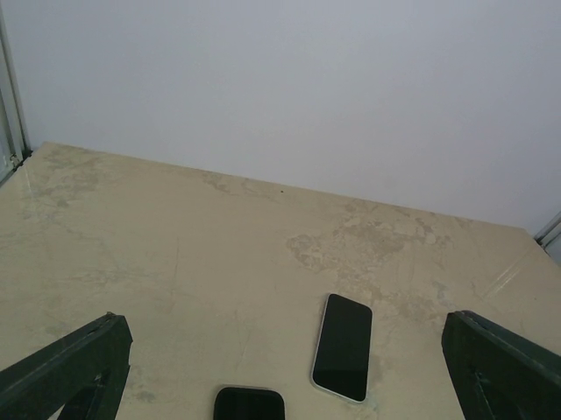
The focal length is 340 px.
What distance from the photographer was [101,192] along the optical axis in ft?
1.832

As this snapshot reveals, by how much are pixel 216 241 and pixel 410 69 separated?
0.436m

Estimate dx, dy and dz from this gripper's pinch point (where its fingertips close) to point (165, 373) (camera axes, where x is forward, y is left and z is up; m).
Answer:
(0.280, 0.130, -0.145)

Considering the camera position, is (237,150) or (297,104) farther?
(237,150)

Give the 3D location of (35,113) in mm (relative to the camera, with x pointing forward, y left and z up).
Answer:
(585, 425, 169)

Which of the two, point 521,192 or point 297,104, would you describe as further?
point 521,192

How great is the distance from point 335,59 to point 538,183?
57.0 cm

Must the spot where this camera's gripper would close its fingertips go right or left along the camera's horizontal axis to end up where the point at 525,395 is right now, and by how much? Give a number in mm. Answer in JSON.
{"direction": "right", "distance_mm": 45}

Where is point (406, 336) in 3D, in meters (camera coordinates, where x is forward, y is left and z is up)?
(0.504, -0.184, -0.186)

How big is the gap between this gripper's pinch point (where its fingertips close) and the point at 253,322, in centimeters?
37.8

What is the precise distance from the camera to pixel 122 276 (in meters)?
0.451

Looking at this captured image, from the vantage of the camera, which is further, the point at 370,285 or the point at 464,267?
the point at 464,267

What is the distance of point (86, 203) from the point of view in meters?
0.531

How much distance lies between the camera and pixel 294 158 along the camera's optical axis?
0.682m

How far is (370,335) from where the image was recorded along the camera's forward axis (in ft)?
1.566

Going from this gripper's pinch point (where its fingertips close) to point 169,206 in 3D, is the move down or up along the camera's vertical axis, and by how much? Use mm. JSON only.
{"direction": "up", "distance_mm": 42}

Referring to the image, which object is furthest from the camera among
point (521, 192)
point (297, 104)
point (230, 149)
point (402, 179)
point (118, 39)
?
point (521, 192)

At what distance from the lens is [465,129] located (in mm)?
664

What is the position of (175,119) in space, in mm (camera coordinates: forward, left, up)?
(612, 190, 165)

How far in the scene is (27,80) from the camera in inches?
21.63

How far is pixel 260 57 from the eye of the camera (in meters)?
0.552

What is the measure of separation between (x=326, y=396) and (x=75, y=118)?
0.597m

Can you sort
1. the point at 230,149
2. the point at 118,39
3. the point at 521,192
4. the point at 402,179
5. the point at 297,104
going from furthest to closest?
the point at 521,192 > the point at 402,179 > the point at 230,149 > the point at 297,104 > the point at 118,39

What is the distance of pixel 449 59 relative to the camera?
573 millimetres

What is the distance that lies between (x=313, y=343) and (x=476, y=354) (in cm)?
40.1

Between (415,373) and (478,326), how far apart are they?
449 mm

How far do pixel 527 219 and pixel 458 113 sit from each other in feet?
1.318
